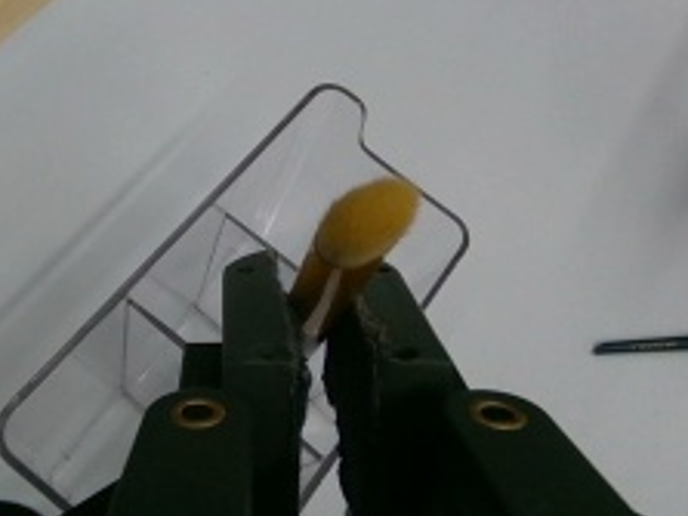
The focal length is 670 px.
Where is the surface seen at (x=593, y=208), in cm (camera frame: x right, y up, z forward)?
(11.7, 2.3, 34.0)

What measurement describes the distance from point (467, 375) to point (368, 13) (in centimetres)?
18.8

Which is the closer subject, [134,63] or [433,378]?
[433,378]

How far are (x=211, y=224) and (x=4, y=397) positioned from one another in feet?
0.366

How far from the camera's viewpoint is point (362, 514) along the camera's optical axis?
0.272 ft

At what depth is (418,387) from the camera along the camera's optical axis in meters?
0.081

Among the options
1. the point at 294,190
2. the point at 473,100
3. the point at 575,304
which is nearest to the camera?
the point at 294,190

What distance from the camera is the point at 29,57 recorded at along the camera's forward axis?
28.0cm

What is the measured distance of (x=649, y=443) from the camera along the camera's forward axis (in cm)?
29.8

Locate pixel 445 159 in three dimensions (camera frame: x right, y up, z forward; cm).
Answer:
(4.6, 4.6, 32.5)

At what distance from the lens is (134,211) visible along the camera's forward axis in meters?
0.266

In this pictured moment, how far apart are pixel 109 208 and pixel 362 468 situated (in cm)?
21.1

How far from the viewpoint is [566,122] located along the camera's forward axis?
35.8cm

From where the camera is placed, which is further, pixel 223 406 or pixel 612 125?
pixel 612 125

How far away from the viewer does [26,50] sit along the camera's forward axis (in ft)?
0.921

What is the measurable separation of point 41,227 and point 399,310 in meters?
0.203

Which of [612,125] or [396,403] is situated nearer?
[396,403]

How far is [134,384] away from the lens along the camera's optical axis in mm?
227

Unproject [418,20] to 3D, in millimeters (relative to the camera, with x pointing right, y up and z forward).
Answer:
(37, 123, 356)

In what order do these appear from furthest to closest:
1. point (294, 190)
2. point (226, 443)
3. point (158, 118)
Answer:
point (158, 118) → point (294, 190) → point (226, 443)

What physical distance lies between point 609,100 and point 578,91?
18 millimetres

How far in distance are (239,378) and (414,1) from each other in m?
0.322

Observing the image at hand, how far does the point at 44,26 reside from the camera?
0.948ft
